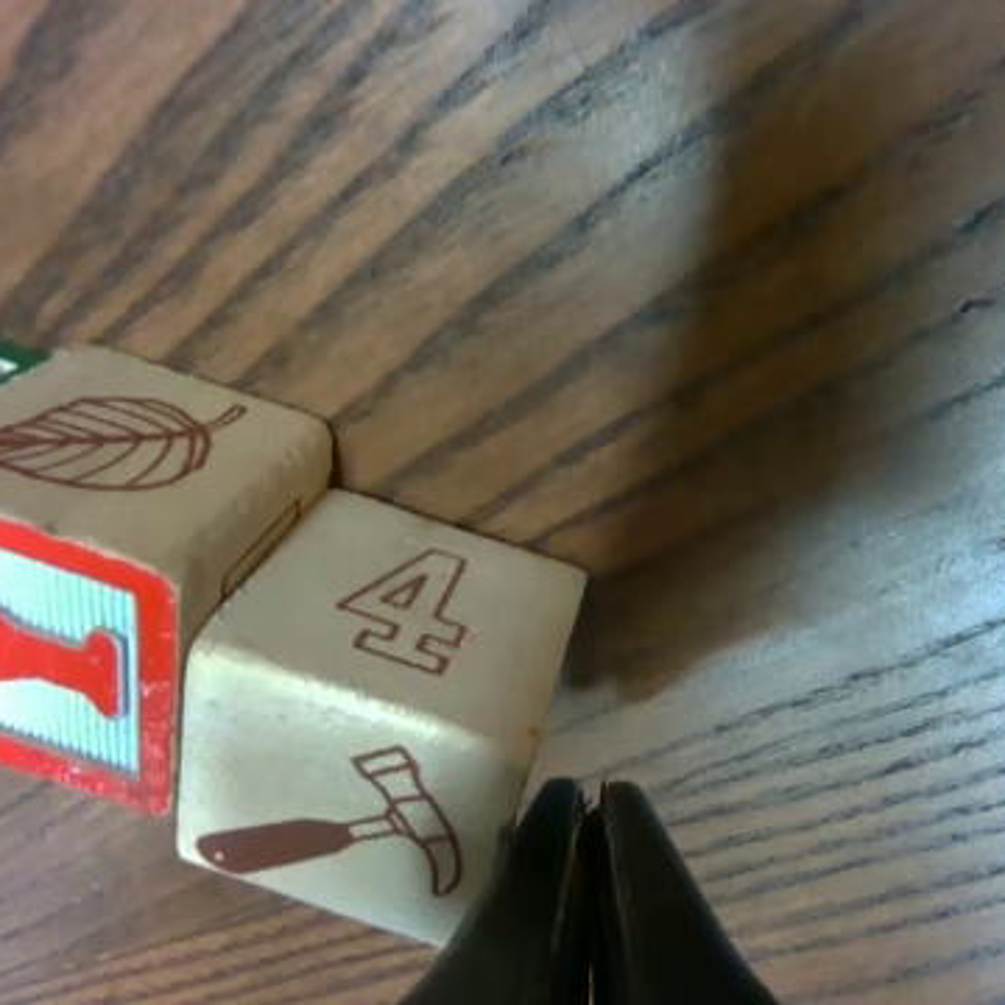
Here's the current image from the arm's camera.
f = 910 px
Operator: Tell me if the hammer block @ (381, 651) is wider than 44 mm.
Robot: no
